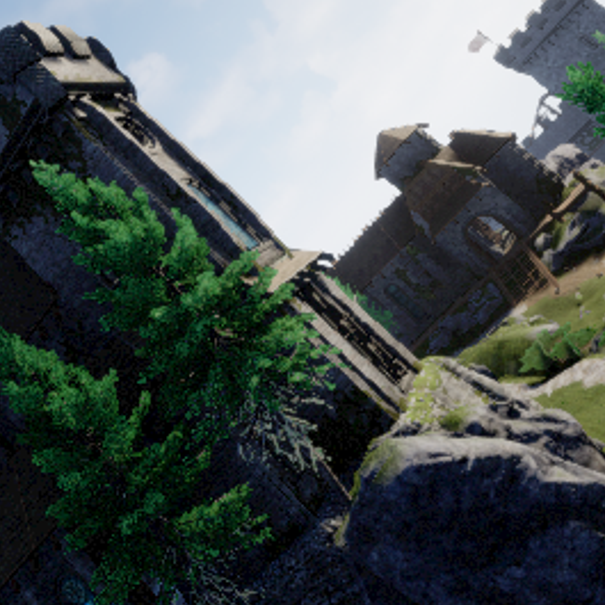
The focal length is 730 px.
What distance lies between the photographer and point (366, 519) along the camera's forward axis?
66.7 feet

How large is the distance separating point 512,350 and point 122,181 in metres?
23.8

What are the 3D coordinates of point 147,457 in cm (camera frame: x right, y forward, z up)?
(-453, 2095, -428)

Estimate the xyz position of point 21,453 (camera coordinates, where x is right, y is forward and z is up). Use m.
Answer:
(-11.24, 28.45, -5.96)

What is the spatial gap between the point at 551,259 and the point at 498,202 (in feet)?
23.1

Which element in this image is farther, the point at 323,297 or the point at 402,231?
the point at 402,231

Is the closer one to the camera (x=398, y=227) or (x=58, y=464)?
(x=58, y=464)

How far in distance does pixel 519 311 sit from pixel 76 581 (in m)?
37.0

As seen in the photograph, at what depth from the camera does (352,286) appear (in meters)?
68.9

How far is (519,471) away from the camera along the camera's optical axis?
827 inches

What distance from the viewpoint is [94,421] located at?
21068mm

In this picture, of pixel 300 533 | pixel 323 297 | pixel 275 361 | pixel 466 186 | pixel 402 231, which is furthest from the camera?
pixel 402 231

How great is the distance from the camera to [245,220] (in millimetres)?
29837

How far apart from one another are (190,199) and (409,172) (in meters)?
41.4

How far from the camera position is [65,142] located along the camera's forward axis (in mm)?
26186

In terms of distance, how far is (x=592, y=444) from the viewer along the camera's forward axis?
83.3 feet

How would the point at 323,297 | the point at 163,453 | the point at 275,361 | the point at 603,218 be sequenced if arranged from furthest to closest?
the point at 603,218 → the point at 323,297 → the point at 163,453 → the point at 275,361

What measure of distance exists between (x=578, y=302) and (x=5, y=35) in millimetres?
39104

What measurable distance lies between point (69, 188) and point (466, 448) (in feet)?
42.1

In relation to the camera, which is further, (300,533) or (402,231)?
(402,231)

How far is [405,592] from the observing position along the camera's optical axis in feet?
67.9

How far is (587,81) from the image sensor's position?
17.5 m

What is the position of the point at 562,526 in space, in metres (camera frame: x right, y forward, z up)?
(5.95, 20.85, -5.22)
